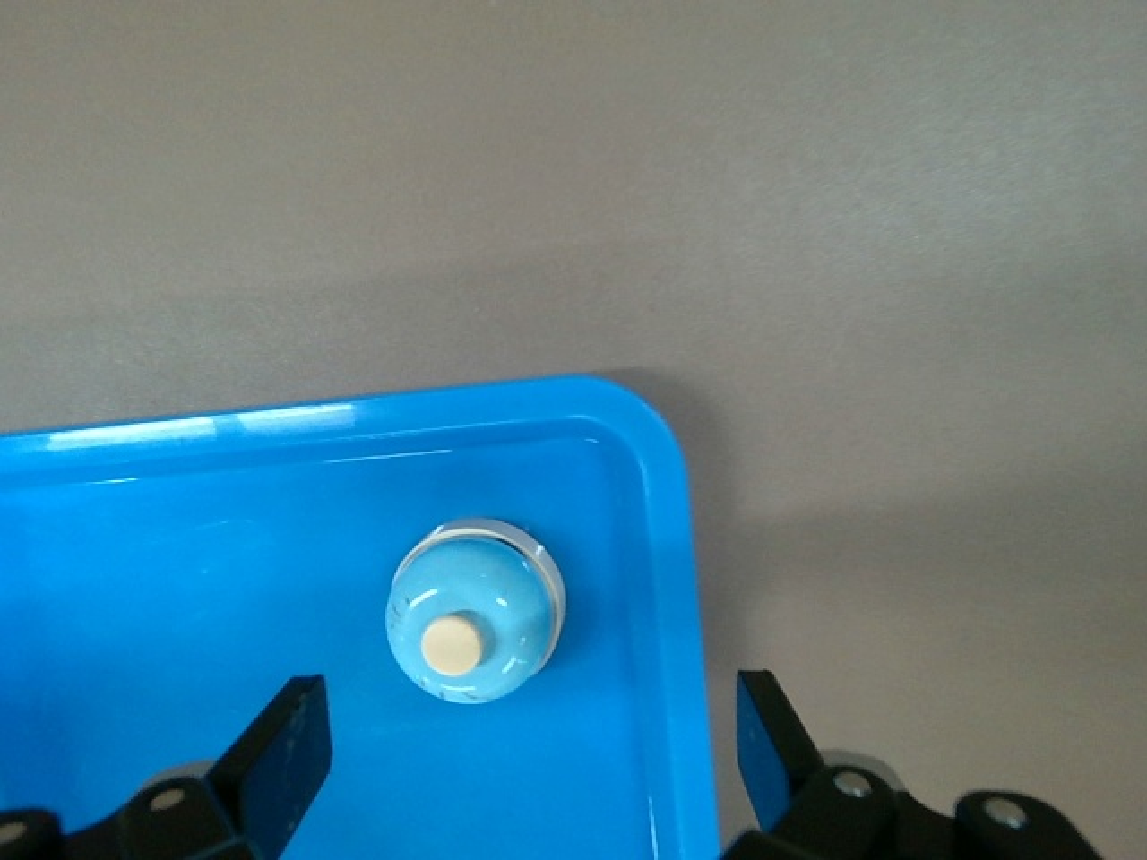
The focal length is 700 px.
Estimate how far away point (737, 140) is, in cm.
23.6
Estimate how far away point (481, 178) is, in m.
0.246
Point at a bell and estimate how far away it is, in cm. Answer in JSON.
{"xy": [470, 610], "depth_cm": 22.7}
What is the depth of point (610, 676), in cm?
26.6
